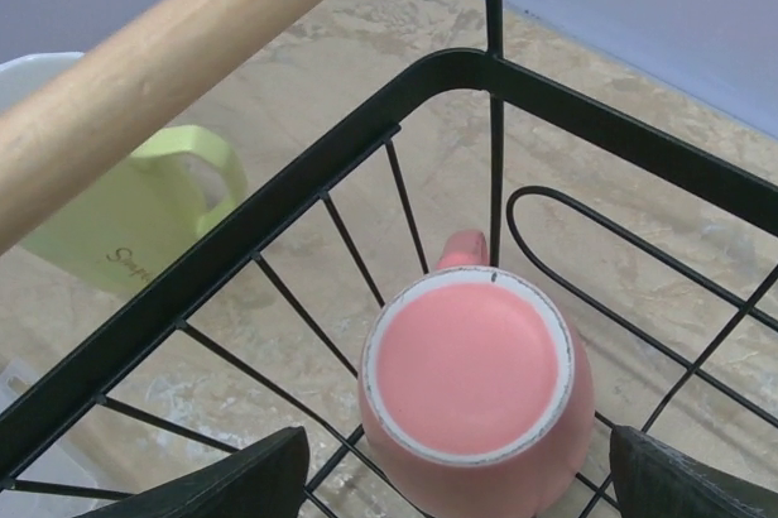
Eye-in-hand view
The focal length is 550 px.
**Question:** Does the pink mug at x=475, y=377 measure less than 4cm from side to side?
**Answer:** no

**Question:** Quick one: depth of the pink mug at x=475, y=377?
**Answer:** Roughly 14.7cm from the viewpoint.

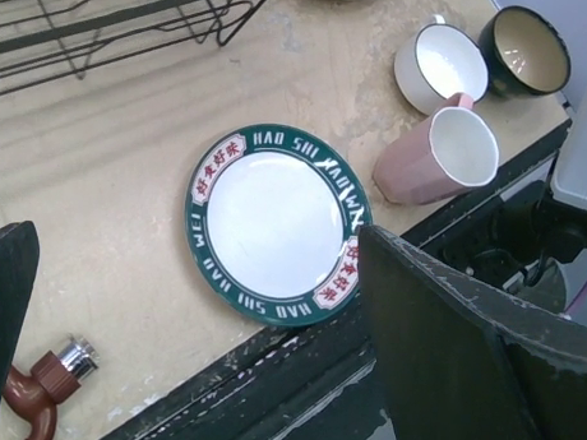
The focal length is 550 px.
**Question:** Quick one: depth of the white mug at x=439, y=65?
**Answer:** Roughly 64.9cm from the viewpoint.

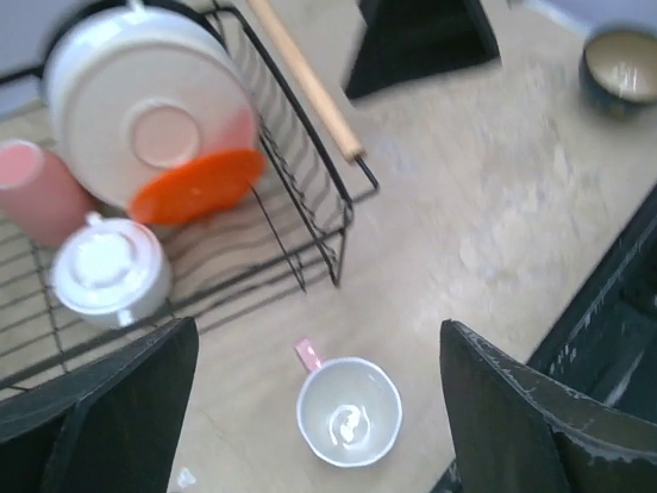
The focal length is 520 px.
**Question:** Quick one: depth of the mug at x=348, y=400?
**Answer:** Roughly 51.6cm from the viewpoint.

